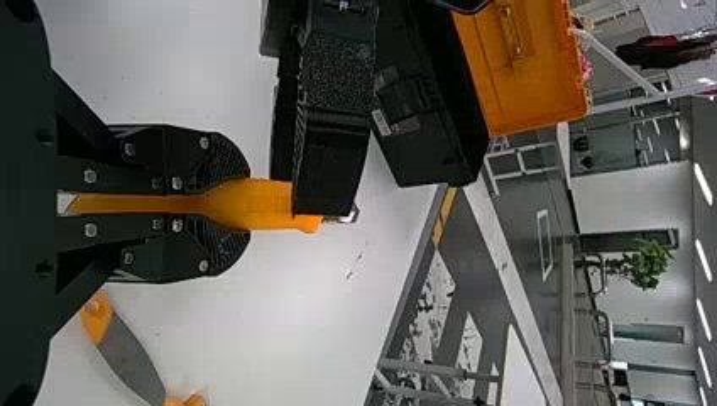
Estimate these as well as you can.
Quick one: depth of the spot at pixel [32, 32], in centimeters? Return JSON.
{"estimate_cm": 10.9}

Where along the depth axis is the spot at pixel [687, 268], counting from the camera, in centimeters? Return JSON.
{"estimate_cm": 789.4}

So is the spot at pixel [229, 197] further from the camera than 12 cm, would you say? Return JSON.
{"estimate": true}

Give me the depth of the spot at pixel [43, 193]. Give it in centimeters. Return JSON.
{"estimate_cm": 11.1}

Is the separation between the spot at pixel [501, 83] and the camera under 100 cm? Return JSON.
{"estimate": true}

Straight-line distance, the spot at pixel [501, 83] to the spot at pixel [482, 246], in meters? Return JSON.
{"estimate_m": 2.919}

